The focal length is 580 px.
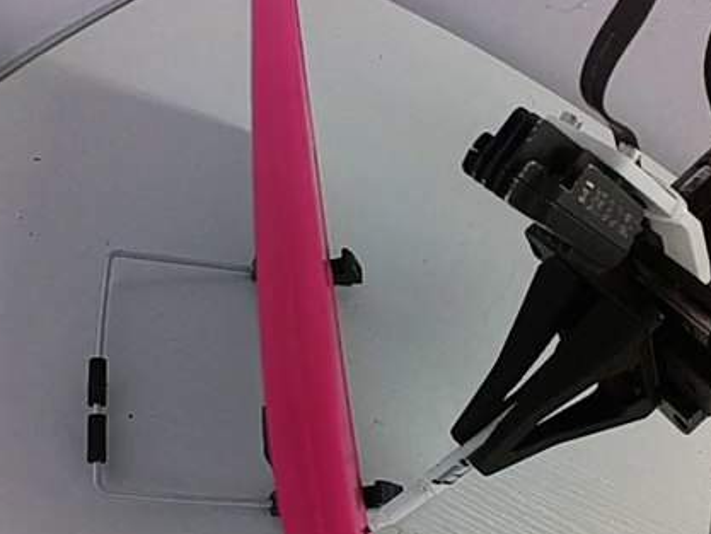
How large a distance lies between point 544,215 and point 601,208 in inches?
0.72

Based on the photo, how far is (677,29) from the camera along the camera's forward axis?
0.567 metres

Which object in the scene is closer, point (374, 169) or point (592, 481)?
point (592, 481)

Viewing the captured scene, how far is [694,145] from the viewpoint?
25.42 inches

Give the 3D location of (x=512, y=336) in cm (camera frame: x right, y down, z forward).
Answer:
(5.9, 2.6, 21.2)

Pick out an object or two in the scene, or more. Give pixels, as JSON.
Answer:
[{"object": "wire stand", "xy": [101, 408]}]

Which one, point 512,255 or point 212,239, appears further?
point 512,255

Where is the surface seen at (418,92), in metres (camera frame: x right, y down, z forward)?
(0.064, -0.178, 0.574)

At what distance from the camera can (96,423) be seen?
0.293m

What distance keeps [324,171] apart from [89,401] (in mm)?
258

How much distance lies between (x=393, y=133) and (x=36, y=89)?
1.050ft

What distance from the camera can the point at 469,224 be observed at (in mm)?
481

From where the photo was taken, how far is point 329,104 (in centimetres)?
52.0

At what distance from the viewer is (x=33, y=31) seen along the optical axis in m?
0.472

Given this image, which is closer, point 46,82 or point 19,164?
point 19,164

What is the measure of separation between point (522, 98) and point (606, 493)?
0.446 m

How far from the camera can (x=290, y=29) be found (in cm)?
7.6

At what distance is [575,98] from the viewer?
685 mm
